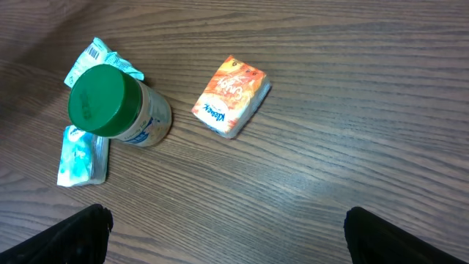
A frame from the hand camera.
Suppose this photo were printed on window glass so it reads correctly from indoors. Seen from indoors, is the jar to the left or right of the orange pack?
left
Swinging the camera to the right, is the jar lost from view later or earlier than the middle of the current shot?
earlier
